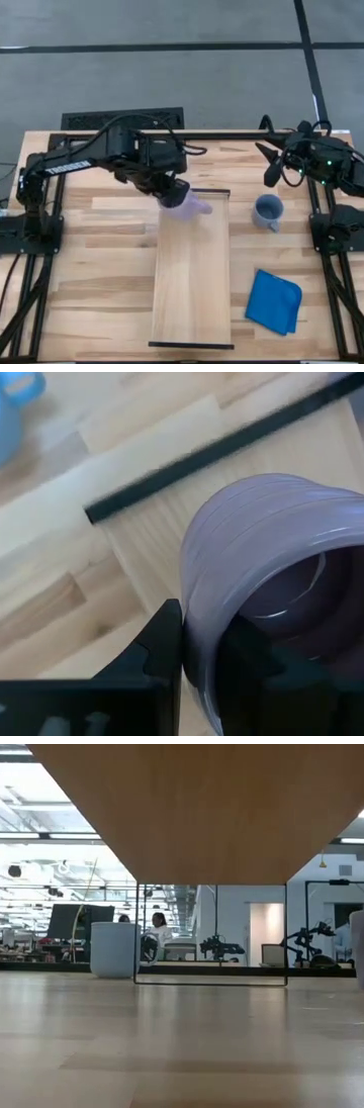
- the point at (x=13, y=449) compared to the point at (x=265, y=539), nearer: The point at (x=265, y=539).
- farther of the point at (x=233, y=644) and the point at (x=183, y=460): The point at (x=183, y=460).
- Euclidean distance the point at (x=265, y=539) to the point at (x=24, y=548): 310 millimeters.
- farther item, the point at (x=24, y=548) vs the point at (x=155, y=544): The point at (x=24, y=548).
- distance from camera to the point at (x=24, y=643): 346 millimeters.
